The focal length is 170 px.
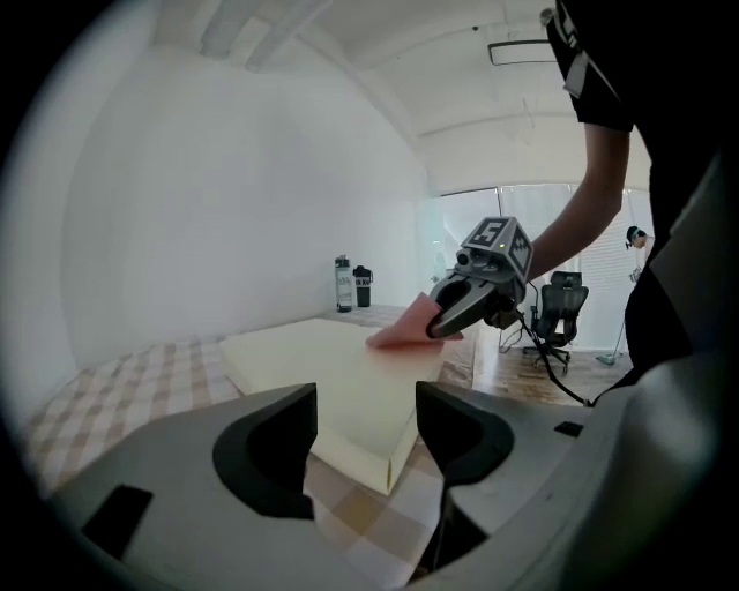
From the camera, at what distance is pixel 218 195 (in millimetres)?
408

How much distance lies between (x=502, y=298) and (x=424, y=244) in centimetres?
193.4

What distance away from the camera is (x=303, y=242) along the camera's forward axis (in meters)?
0.703

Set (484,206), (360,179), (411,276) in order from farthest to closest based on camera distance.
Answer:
(484,206) > (411,276) > (360,179)

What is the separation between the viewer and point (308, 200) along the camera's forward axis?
701 millimetres

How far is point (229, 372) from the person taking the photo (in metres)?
0.231

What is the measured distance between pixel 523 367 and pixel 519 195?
256.6 cm

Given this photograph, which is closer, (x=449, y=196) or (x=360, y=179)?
(x=360, y=179)

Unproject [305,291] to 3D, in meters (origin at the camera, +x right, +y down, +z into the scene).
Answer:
(-0.279, -0.016, 0.729)

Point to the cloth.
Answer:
[404, 333]

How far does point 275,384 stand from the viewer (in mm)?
163

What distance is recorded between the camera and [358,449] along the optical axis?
0.305 ft

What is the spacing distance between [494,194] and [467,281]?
321.8cm

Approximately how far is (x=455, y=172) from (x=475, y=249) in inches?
114.43

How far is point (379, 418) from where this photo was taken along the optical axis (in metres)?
0.121

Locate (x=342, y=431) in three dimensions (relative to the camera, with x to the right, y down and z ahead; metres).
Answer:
(-0.020, 0.100, 0.108)

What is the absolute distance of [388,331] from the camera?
225 mm

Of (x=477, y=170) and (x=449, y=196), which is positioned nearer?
(x=477, y=170)

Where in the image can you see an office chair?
[559,311]
